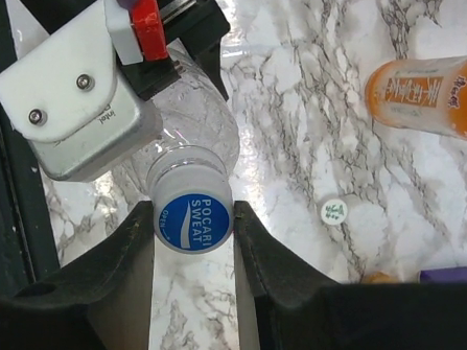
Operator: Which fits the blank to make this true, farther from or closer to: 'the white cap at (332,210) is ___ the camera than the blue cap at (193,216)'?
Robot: farther from
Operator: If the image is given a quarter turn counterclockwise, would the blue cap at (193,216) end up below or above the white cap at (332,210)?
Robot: below
